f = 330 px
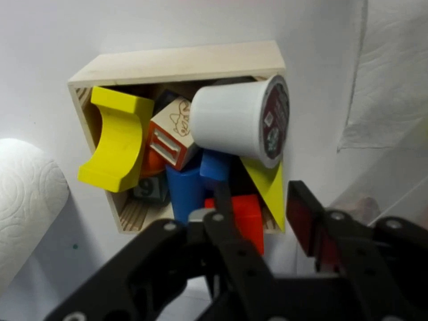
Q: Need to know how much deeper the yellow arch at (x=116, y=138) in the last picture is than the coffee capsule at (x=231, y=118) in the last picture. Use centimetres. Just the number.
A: 4.3
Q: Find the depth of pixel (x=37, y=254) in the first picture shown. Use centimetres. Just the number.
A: 38.3
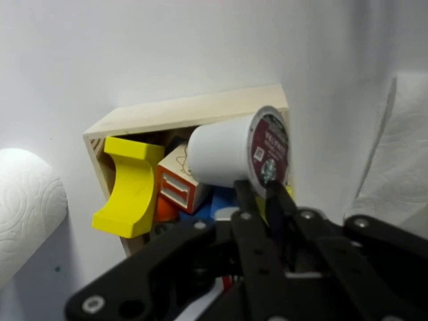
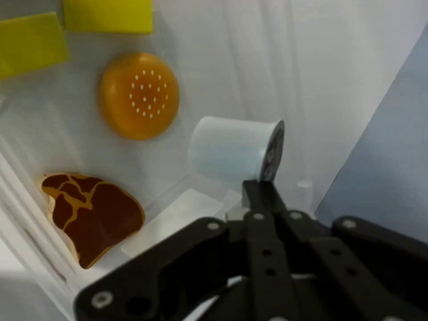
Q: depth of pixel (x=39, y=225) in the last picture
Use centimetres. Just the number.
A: 23.4
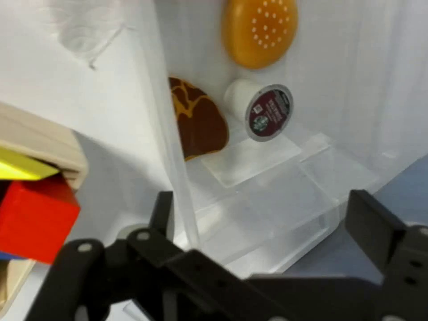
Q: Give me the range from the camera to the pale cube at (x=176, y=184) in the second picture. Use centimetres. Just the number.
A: 19.2
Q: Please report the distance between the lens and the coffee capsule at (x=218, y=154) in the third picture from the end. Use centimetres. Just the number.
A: 16.8
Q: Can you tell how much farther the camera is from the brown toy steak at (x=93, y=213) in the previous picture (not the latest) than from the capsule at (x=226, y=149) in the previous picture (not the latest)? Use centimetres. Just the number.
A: 6.4
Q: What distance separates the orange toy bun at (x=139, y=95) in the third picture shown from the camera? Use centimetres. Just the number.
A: 24.9
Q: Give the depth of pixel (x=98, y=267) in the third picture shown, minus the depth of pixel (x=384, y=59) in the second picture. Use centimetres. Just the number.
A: 5.3
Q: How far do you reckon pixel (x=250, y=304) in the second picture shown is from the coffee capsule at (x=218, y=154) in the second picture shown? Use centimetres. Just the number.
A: 10.0
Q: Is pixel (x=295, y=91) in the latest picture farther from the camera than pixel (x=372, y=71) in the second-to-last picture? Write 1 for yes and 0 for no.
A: 0
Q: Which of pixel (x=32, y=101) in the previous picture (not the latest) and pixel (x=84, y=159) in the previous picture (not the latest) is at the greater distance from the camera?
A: pixel (x=84, y=159) in the previous picture (not the latest)
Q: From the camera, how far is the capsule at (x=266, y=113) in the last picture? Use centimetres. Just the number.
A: 26.6
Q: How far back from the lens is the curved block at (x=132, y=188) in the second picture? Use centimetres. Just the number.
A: 20.1
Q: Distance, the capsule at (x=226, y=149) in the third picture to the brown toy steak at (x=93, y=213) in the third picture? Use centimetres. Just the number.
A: 12.6
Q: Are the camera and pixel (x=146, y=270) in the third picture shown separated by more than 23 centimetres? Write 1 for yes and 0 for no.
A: 0
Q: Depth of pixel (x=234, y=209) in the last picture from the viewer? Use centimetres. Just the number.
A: 38.5
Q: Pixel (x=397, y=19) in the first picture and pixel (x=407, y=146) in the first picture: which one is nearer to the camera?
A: pixel (x=397, y=19) in the first picture
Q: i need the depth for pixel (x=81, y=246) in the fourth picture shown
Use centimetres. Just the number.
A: 10.4
